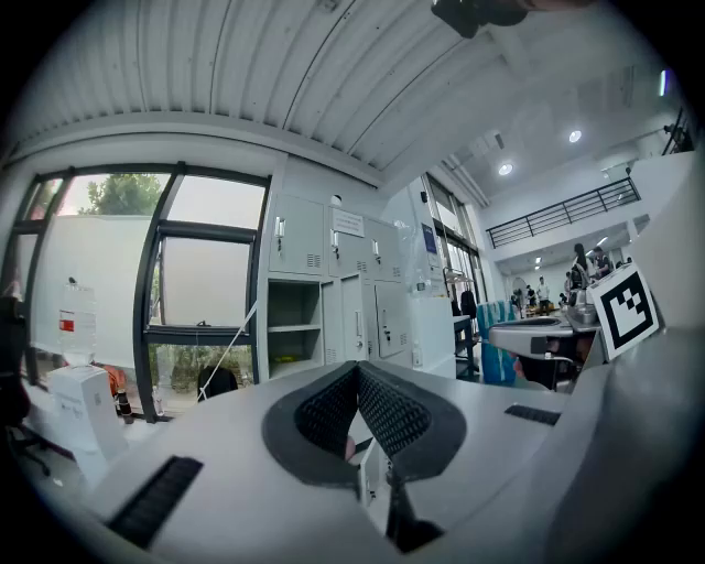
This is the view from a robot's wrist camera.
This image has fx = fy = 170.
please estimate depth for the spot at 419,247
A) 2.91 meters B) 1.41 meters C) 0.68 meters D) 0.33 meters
B)
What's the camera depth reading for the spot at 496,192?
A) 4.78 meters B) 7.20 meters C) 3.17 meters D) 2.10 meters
A)
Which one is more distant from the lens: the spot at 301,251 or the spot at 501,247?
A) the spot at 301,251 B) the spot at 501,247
B)
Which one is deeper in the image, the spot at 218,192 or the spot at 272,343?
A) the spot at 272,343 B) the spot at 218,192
B)
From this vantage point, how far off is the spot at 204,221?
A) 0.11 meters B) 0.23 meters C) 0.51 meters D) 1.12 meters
D)
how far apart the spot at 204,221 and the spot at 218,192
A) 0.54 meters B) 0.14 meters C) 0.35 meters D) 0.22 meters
C)
